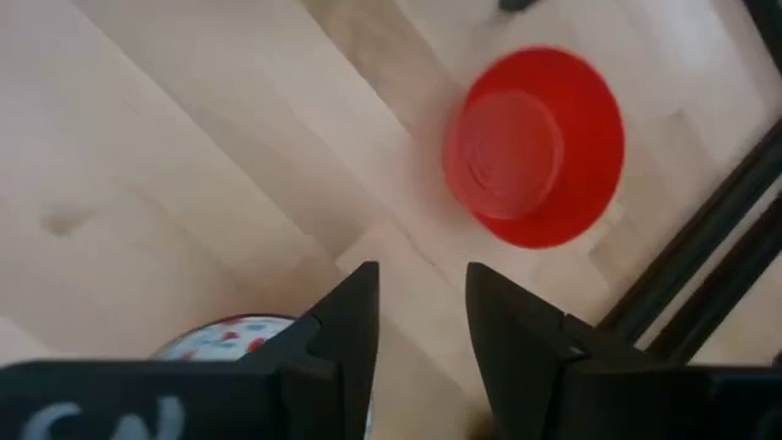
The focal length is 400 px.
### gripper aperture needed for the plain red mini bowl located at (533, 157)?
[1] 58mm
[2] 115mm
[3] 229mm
2

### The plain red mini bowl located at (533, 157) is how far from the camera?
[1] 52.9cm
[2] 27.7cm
2

